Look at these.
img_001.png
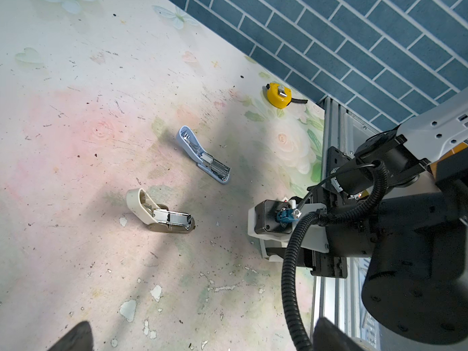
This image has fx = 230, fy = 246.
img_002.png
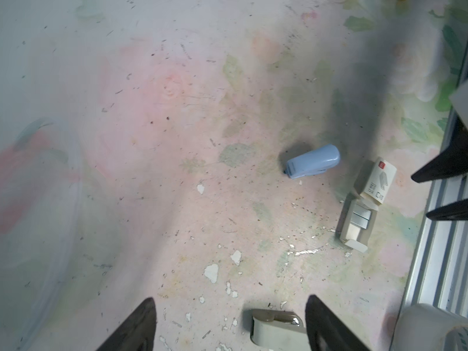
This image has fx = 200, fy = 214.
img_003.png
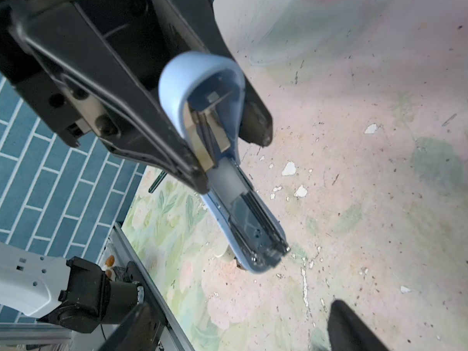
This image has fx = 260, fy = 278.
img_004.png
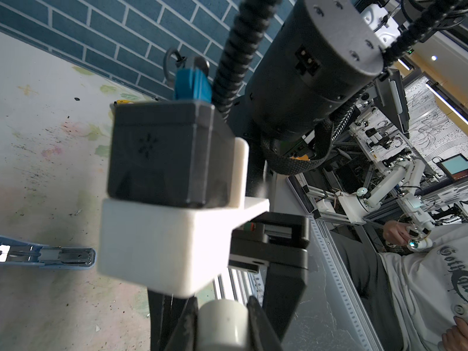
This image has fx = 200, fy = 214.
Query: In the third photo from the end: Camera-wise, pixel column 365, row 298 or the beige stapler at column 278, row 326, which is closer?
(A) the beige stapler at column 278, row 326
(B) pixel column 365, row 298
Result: (A)
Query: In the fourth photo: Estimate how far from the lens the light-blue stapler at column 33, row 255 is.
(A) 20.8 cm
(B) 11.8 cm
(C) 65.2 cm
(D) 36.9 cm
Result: (A)
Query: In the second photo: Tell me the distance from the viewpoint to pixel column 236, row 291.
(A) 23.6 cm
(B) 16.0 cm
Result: (A)
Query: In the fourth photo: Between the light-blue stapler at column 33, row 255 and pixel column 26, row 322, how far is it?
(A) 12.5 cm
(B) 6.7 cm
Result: (B)
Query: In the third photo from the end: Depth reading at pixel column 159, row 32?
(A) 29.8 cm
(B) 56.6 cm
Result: (A)
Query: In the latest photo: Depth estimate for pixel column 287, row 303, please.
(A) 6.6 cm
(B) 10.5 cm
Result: (B)
